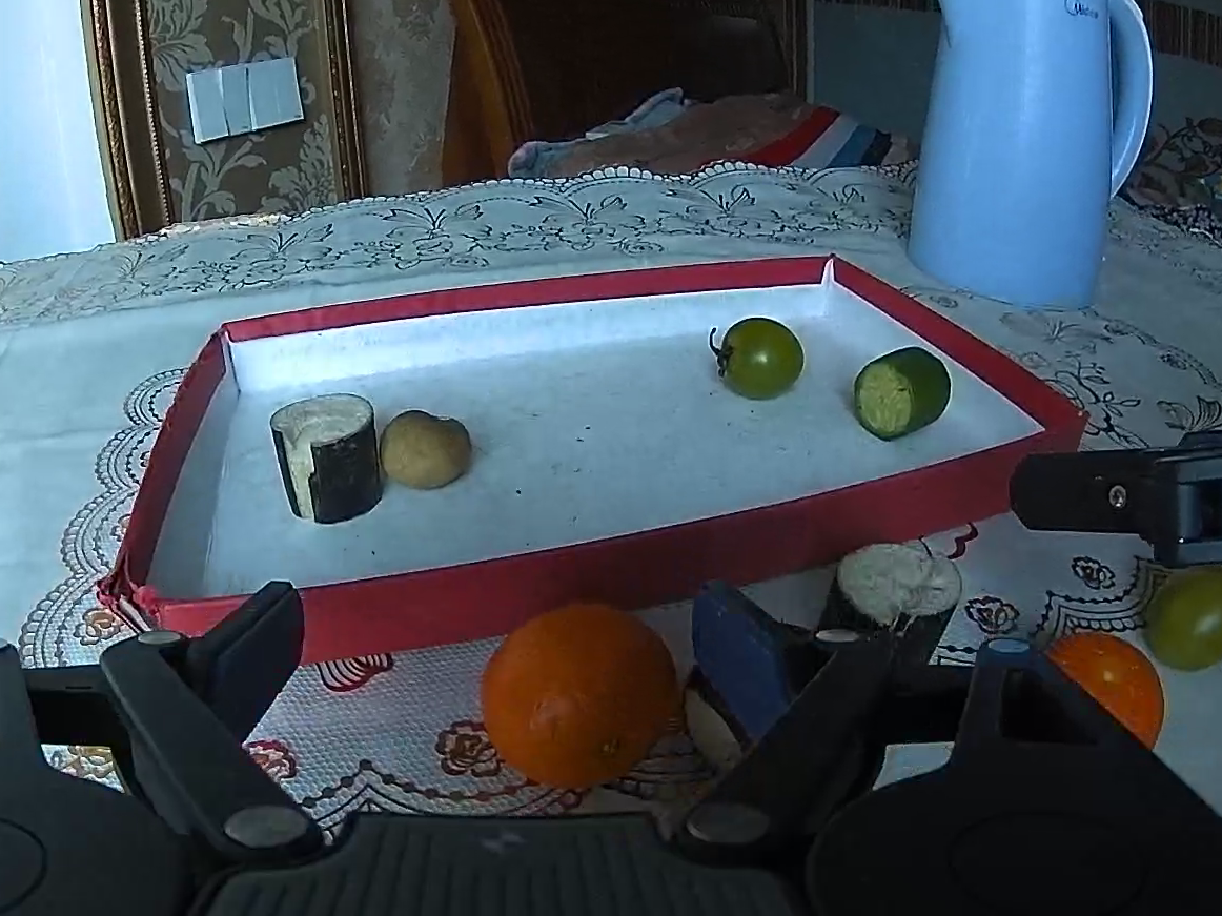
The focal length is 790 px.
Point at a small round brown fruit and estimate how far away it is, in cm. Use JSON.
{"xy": [423, 452], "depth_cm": 26.1}
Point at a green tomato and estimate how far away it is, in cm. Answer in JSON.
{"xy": [761, 358], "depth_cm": 30.3}
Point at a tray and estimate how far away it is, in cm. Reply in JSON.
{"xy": [622, 476], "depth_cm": 27.5}
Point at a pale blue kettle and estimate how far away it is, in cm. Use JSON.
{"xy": [1042, 63], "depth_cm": 36.5}
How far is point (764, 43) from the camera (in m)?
2.390
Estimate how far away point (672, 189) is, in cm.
65.5
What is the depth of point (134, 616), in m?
0.175
